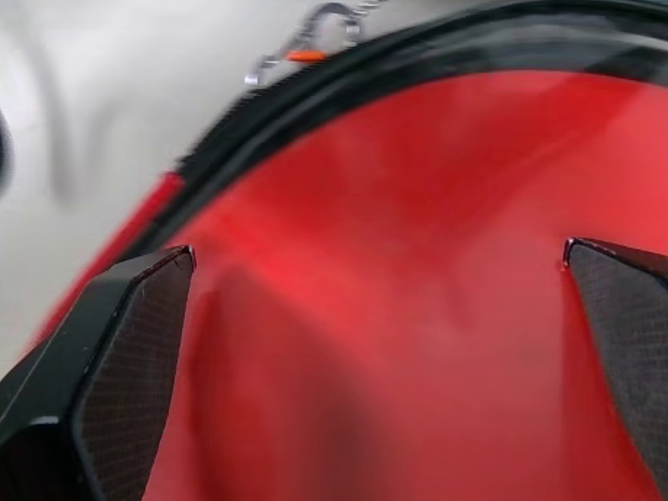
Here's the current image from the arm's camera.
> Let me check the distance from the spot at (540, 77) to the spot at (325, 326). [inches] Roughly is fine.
Just about 3 in.
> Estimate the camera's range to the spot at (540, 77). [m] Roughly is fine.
Somewhere near 0.13 m.
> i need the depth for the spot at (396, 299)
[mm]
It's about 108 mm away.
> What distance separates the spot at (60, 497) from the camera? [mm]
Around 62 mm.
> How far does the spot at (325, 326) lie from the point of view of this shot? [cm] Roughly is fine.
The depth is 11 cm.
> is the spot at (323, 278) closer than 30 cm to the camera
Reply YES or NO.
YES
